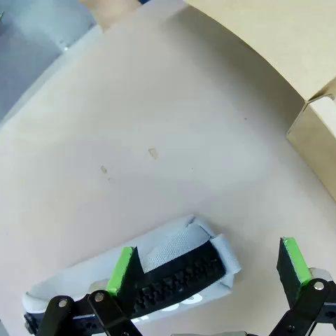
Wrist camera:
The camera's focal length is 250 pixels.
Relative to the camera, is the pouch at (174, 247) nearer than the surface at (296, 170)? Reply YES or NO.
YES.
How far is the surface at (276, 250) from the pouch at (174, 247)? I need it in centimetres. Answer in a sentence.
Measured point to point, the surface at (276, 250) and the pouch at (174, 247) are 11 centimetres apart.
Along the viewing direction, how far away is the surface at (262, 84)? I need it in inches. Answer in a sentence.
The camera is separated from the surface at (262, 84) by 10 inches.
